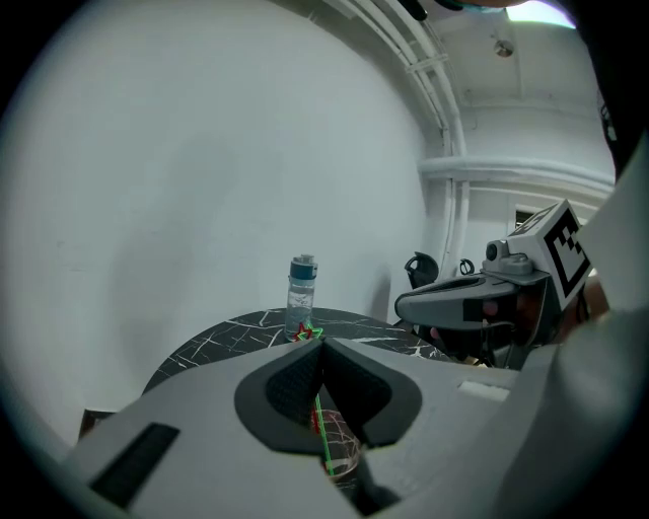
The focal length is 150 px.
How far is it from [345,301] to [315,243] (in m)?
0.497

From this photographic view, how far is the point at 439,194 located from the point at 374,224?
132.5 centimetres

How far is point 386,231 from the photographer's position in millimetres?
1207

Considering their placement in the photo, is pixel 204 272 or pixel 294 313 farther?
pixel 204 272

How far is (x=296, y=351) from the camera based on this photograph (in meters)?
0.086

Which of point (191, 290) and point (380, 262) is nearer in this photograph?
point (191, 290)

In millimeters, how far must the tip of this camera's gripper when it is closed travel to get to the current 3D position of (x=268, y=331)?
417

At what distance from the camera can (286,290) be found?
739mm

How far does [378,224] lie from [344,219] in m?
0.384

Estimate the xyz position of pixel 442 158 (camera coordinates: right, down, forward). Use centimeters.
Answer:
(129.1, -110.6, 121.8)

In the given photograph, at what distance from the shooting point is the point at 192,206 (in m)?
0.415

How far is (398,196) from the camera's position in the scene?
123.8 centimetres

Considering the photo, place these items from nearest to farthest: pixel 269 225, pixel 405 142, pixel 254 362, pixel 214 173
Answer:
1. pixel 254 362
2. pixel 214 173
3. pixel 269 225
4. pixel 405 142

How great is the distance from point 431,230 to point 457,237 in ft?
1.183

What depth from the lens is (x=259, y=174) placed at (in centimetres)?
54.9

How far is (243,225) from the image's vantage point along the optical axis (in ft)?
1.838

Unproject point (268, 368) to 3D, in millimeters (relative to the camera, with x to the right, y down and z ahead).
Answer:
(-25, 50, 60)

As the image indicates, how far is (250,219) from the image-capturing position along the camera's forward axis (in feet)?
1.877

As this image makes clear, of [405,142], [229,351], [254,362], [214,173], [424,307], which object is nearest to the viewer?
[254,362]

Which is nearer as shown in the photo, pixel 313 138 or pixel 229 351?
pixel 229 351

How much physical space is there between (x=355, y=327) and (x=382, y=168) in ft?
3.744

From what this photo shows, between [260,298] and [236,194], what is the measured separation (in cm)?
45.3

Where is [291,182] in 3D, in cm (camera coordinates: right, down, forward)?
(-14.2, -35.5, 64.5)

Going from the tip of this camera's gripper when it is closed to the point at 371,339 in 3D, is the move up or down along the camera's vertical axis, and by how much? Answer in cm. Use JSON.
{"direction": "down", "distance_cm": 21.5}

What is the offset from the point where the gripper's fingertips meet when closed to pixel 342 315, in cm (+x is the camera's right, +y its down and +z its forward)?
(7.4, 18.0, 51.5)

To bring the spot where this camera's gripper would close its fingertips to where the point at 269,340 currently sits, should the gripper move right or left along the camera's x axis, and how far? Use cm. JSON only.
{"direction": "left", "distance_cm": 16.5}

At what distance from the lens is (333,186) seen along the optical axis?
31.10 inches
